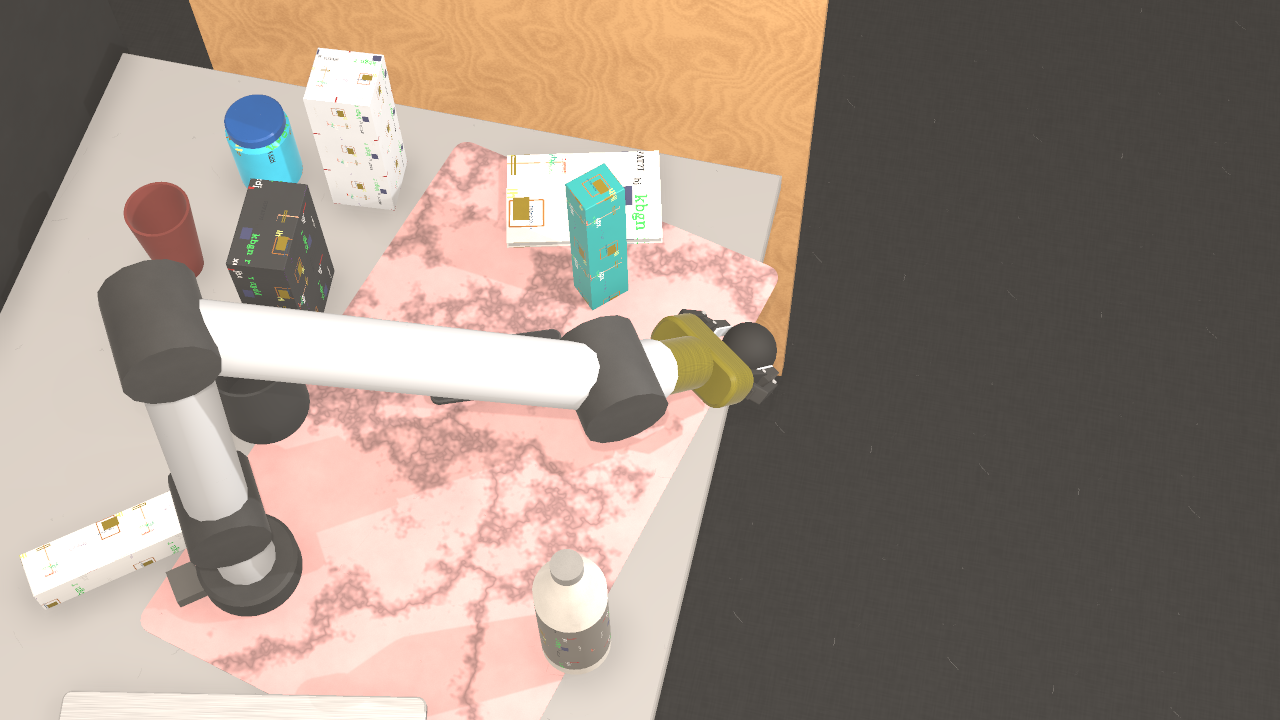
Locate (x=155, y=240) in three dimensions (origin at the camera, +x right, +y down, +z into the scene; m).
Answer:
(-0.503, -0.124, 1.842)

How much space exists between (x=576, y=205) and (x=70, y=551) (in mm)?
603

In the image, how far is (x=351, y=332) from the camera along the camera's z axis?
1411mm

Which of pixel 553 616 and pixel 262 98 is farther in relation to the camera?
pixel 262 98

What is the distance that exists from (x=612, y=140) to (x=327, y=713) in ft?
3.10

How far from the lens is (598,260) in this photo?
183.4 cm

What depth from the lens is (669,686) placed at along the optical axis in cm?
256.0

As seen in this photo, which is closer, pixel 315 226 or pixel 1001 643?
pixel 315 226

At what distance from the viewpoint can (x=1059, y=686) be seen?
100.51 inches

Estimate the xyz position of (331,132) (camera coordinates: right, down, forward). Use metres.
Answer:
(-0.324, -0.239, 1.861)

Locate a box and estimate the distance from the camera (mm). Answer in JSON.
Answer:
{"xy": [103, 551], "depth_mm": 1744}

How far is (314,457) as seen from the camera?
1833 millimetres

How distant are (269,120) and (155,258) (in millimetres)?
191

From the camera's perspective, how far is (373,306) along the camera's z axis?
1.92 metres

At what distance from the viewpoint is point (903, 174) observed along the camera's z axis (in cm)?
298.2

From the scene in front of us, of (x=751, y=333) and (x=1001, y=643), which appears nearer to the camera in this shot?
(x=751, y=333)

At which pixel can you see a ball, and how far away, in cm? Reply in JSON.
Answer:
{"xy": [752, 344], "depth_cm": 174.8}

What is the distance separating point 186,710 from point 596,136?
0.98 meters

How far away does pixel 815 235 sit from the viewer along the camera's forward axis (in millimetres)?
2926
